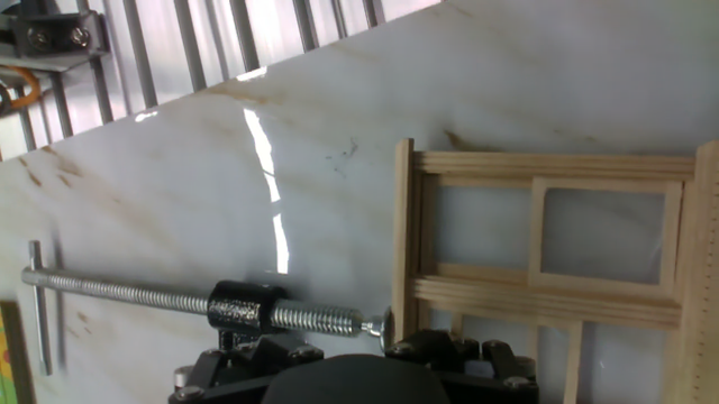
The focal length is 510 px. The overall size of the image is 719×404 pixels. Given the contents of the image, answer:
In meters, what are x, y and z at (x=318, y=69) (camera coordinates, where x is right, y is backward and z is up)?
(-0.024, -0.281, 0.071)

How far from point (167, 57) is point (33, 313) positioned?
0.757 feet

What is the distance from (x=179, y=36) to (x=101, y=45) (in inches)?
2.34

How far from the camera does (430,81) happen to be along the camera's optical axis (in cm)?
25.8

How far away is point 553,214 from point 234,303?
0.576 ft

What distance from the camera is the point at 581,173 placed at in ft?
0.73

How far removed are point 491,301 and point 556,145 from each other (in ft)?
0.26

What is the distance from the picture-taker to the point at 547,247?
239 mm

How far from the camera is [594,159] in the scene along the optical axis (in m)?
0.22

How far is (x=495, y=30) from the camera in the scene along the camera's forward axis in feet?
0.80

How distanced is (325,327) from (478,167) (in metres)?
0.12

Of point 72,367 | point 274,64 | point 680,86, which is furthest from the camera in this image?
point 72,367

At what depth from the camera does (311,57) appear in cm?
28.2

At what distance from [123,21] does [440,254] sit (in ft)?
0.84

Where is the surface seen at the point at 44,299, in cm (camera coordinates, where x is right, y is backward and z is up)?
(-23.9, -38.2, -7.6)

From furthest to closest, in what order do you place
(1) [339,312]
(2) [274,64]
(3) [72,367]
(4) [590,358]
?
(3) [72,367] → (2) [274,64] → (1) [339,312] → (4) [590,358]

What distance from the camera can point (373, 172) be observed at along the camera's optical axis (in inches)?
10.78

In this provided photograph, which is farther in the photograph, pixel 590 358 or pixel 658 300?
pixel 590 358

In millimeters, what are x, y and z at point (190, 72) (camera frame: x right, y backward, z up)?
(-107, -317, 78)

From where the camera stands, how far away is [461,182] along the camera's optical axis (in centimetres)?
25.0

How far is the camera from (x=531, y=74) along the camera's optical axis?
23.9cm

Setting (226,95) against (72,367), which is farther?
(72,367)

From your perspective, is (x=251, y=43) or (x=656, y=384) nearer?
(x=656, y=384)
